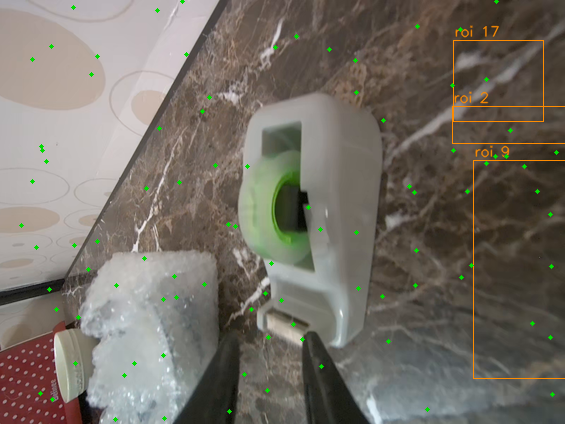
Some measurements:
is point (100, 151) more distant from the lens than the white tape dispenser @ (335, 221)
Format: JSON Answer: {"value": true}
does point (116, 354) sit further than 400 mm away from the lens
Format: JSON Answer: {"value": false}
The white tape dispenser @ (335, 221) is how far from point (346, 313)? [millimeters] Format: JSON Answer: {"value_mm": 48}
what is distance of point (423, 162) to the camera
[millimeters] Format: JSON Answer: {"value_mm": 118}
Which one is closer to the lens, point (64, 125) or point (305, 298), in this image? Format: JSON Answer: {"value": "point (305, 298)"}
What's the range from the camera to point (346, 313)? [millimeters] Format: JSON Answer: {"value_mm": 119}
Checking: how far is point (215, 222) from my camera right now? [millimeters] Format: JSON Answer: {"value_mm": 216}
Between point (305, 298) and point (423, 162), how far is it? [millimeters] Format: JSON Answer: {"value_mm": 87}
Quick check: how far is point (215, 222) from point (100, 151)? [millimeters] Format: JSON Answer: {"value_mm": 258}
